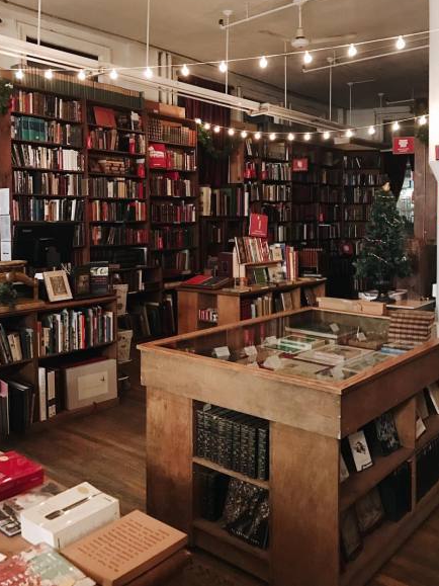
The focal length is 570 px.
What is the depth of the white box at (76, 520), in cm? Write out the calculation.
Edge pixels: (23, 538), (111, 495)
Physical span ≈ 29.9 cm
Apparent span = √((111 − 23)² + (538 − 495)²) = 98 px
Distance = focal length × physical span ÷ apparent span = 570 × 29.9 ÷ 98 = 173.9 cm
